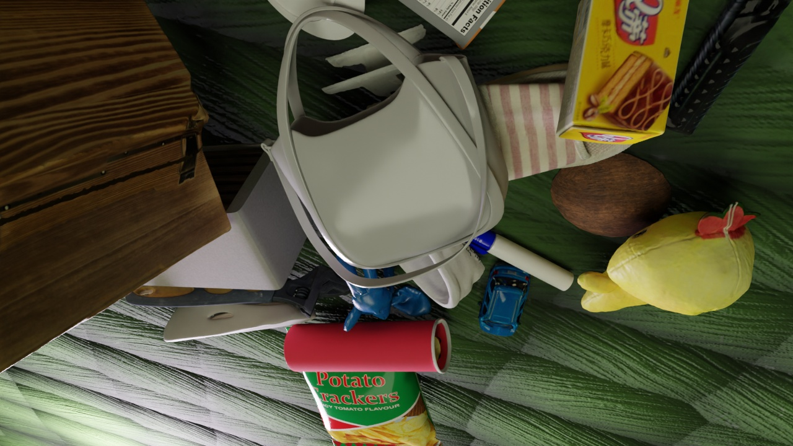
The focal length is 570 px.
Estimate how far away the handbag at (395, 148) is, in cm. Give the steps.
Opposite edges: (360, 10), (361, 287)
True size across the view: about 23.2 cm
Size in pixels = sqrt((361 - 360)^2 + (287 - 10)^2) = 277 px
Distance = focal length * true size / size in pixels = 570 * 23.2 / 277 = 47.7 cm
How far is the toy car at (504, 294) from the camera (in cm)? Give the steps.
Opposite edges: (513, 266), (494, 335)
True size across the view: about 8.7 cm
Size in pixels = sqrt((513 - 494)^2 + (335 - 266)^2) = 72 px
Distance = focal length * true size / size in pixels = 570 * 8.7 / 72 = 68.9 cm
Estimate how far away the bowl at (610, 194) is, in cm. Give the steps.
Opposite edges: (550, 194), (670, 194)
True size across the view: about 11.7 cm
Size in pixels = 670 - 550 = 120 px
Distance = focal length * true size / size in pixels = 570 * 11.7 / 120 = 55.6 cm
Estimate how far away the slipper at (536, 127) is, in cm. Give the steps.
Opposite edges: (512, 178), (619, 145)
True size across the view: about 10.2 cm
Size in pixels = sqrt((619 - 512)^2 + (178 - 145)^2) = 112 px
Distance = focal length * true size / size in pixels = 570 * 10.2 / 112 = 51.9 cm
